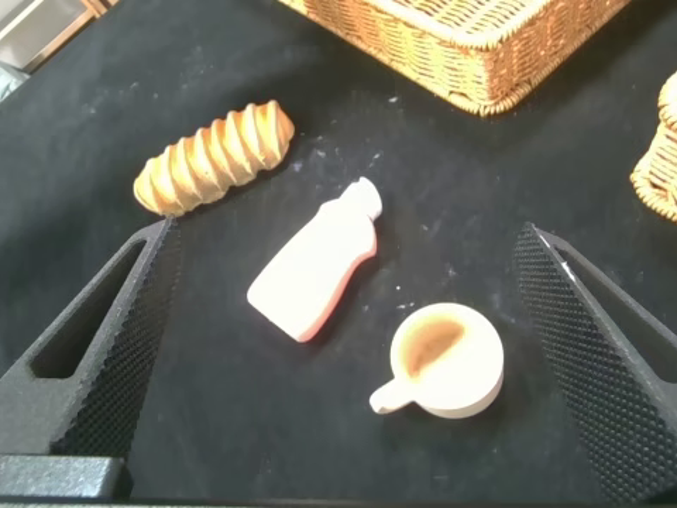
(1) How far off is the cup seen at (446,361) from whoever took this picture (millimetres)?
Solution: Close to 271 millimetres.
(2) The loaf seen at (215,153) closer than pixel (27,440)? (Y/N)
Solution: N
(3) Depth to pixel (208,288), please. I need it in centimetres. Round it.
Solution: Close to 35 centimetres.
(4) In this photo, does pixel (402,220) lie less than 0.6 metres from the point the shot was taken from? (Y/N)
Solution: Y
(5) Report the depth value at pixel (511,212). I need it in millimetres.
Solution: That's 300 millimetres.
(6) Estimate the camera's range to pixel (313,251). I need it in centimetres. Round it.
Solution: 30 centimetres or so.
